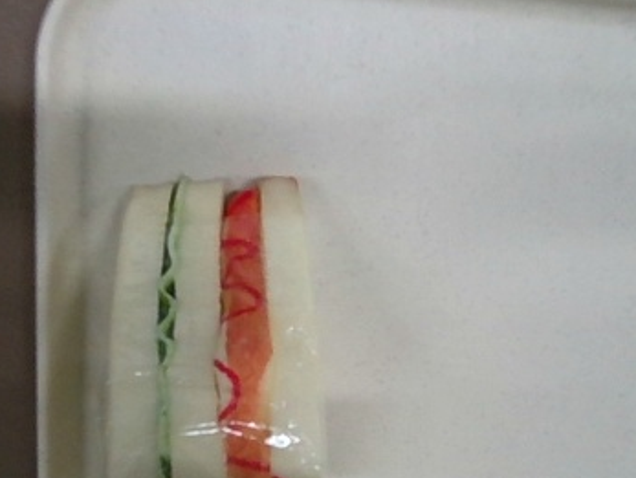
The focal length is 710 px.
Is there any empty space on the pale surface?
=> Yes, there is.
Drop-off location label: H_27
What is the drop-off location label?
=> H_27
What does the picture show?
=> A plastic-wrapped sandwich with white bread and green and red layers lies on a pale tray.
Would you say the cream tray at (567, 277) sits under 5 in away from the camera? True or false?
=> false
